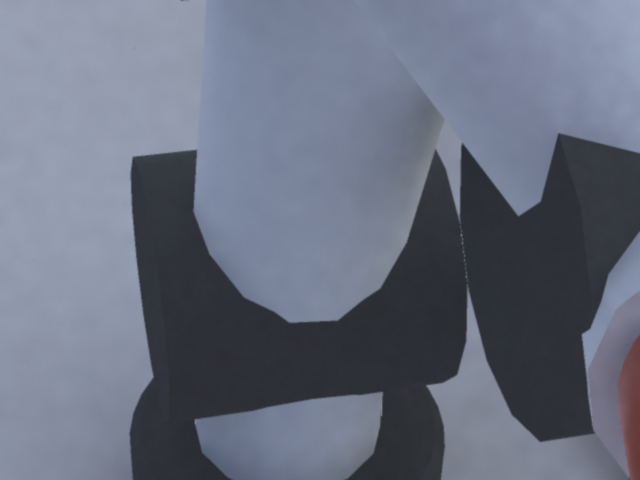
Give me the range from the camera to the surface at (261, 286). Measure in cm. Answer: Approximately 47.0 cm.
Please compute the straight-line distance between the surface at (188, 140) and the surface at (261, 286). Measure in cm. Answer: Roughly 32.8 cm.
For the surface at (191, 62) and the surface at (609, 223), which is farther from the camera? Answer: I'd go with the surface at (191, 62).
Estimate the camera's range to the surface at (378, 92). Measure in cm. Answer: Close to 37.8 cm.
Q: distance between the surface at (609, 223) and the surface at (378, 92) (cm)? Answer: approx 8.0 cm
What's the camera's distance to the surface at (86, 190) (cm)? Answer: Around 75.0 cm.
